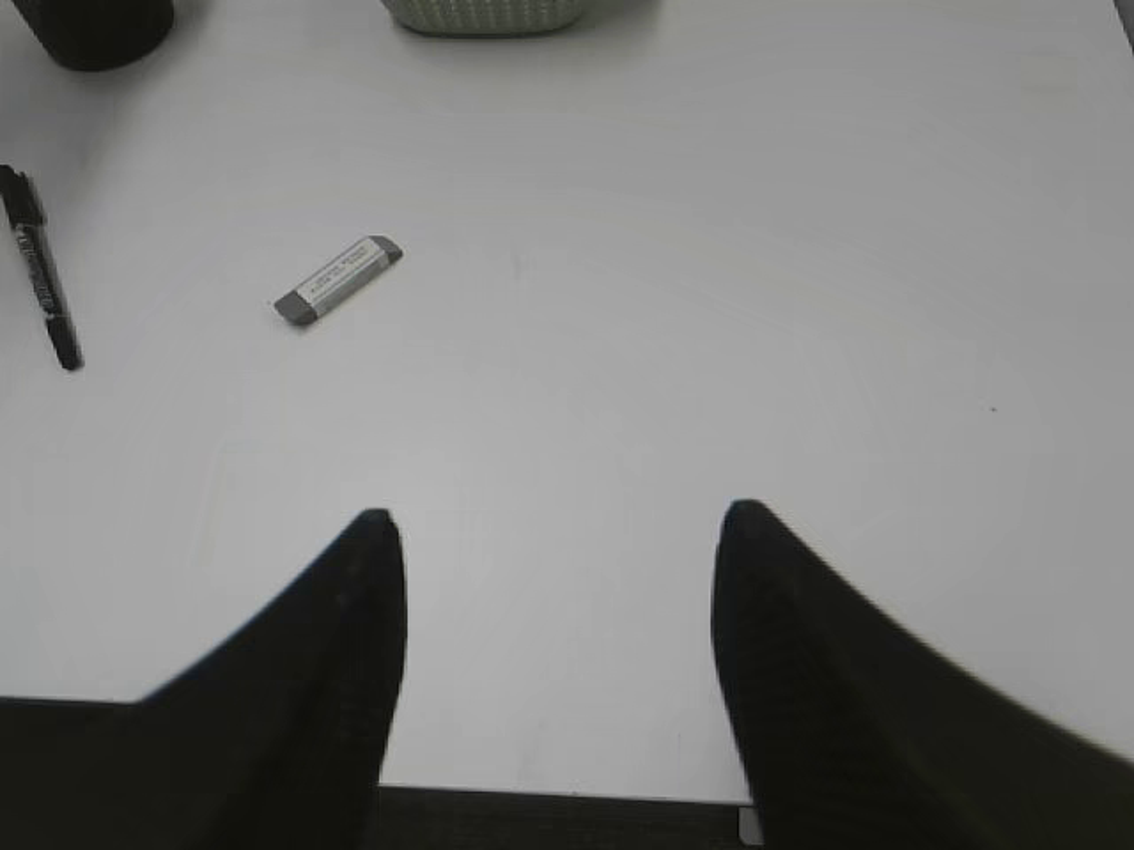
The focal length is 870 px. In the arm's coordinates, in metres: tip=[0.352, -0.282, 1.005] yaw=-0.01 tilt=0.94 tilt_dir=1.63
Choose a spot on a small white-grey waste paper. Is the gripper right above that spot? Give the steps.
Small white-grey waste paper: pixel (372, 255)
Going straight down, the gripper lands at: (615, 763)
Gap right in the picture ≈ -0.103 m
Gap up in the picture ≈ 0.225 m
Picture right, in the arm's axes = (cos(yaw), sin(yaw)) = (cos(-0.01), sin(-0.01)) = (1.000, -0.010)
Picture up, in the arm's axes = (-sin(yaw), cos(yaw)) = (0.010, 1.000)
Move = gap right × picture right + gap up × picture up = -0.103 × (1.000, -0.010) + 0.225 × (0.010, 1.000) = (-0.101, 0.226) m
Target = tip + move = (0.352, -0.282) + (-0.101, 0.226) = (0.251, -0.056) m
Length of the move = √((-0.101)² + 0.226²) = 0.248 m
Lined up (within 0.02 m)? 0.248 ≥ 0.02, so no
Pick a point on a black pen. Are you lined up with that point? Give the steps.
Black pen: pixel (25, 213)
Going straight down, the gripper lands at: (615, 763)
Gap right in the picture ≈ -0.285 m
Gap up in the picture ≈ 0.265 m
Picture right, in the arm's axes = (cos(yaw), sin(yaw)) = (cos(-0.01), sin(-0.01)) = (1.000, -0.010)
Picture up, in the arm's axes = (-sin(yaw), cos(yaw)) = (0.010, 1.000)
Move = gap right × picture right + gap up × picture up = -0.285 × (1.000, -0.010) + 0.265 × (0.010, 1.000) = (-0.282, 0.268) m
Target = tip + move = (0.352, -0.282) + (-0.282, 0.268) = (0.070, -0.014) m
Length of the move = √((-0.282)² + 0.268²) = 0.389 m
Lined up (within 0.02 m)? 0.389 ≥ 0.02, so no
